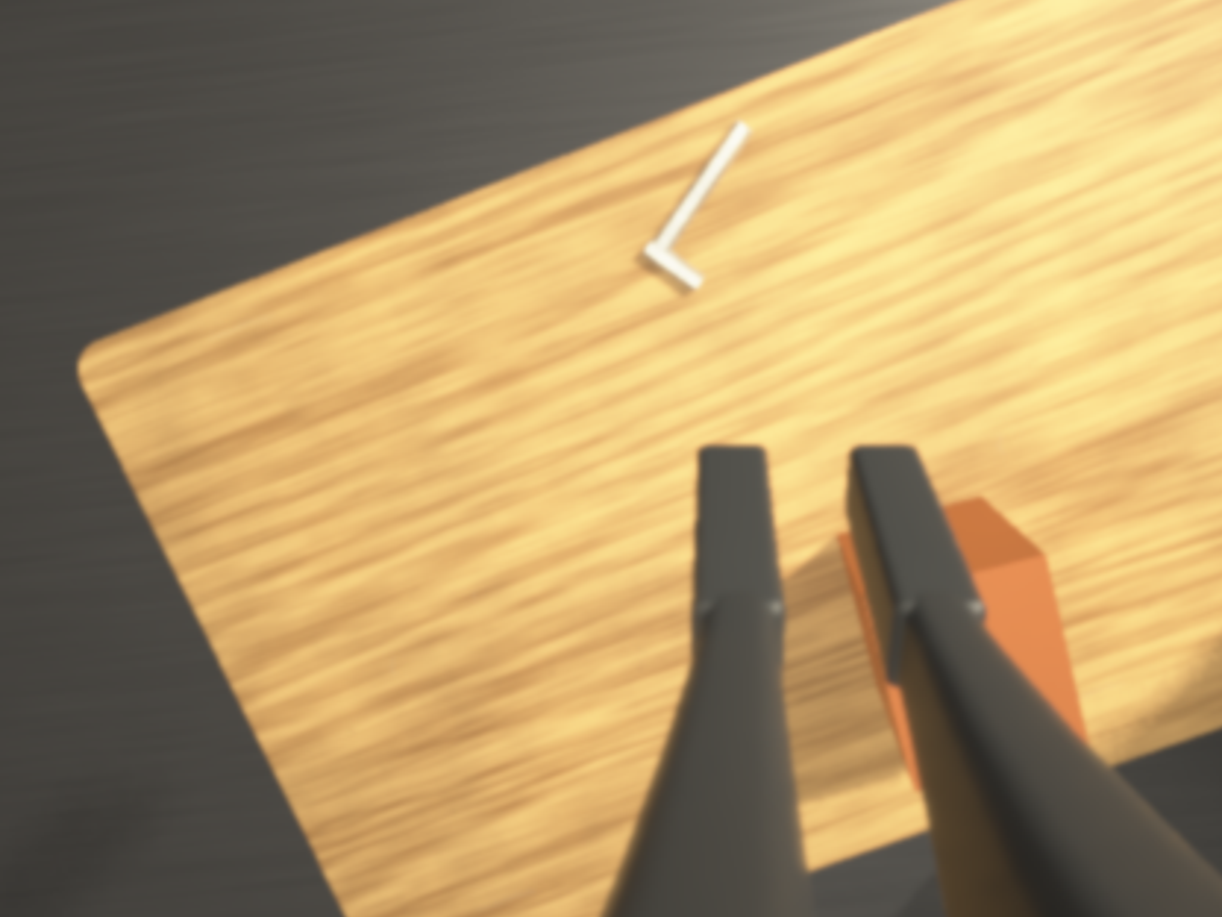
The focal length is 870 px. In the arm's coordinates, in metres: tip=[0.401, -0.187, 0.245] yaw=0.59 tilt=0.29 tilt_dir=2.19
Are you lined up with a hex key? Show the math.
Hex key: pixel (691, 204)
Where the gripper would land: (745, 322)
Offset right in the picture ≈ -0.020 m
Offset up in the picture ≈ 0.042 m
Picture right, in the arm's axes = (cos(yaw), sin(yaw)) = (cos(0.59), sin(0.59)) = (0.831, 0.556)
Picture up, in the arm's axes = (-sin(yaw), cos(yaw)) = (-0.556, 0.831)
Move = offset right * picture right + offset up * picture up = -0.020 * (0.831, 0.556) + 0.042 * (-0.556, 0.831) = (-0.040, 0.024) m
Goal = tip + move = (0.401, -0.187) + (-0.040, 0.024) = (0.361, -0.163) m
Distance to move = sqrt((-0.040)^2 + 0.024^2) = 0.047 m
Lined up (within 0.02 m)? 0.047 >= 0.02, so no
